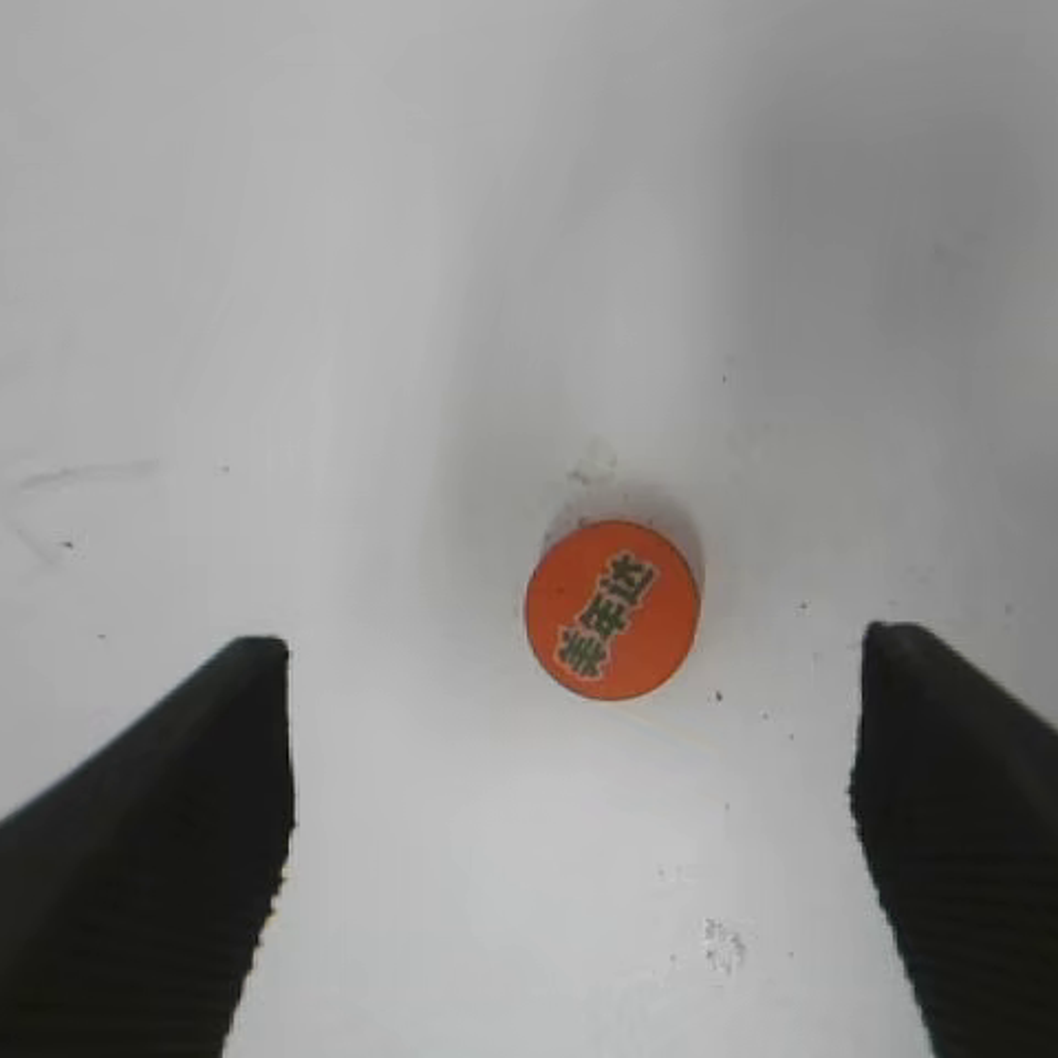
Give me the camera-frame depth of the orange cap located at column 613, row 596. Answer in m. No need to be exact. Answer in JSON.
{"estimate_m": 0.16}
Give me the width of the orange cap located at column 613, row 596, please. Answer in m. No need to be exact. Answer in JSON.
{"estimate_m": 0.03}
